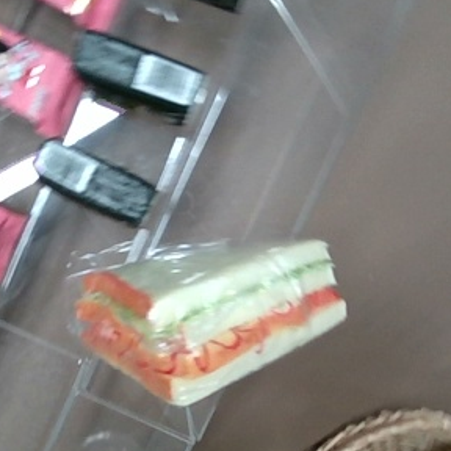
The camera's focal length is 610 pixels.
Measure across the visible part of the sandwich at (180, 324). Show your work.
Real span ≈ 14.3 cm
Edge pixels: (89, 350), (335, 281)
Span in pixels = √((335 − 89)² + (350 − 281)²) = 255 px
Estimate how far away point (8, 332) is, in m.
0.503
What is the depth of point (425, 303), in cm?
49.9
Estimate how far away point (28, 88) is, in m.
0.416
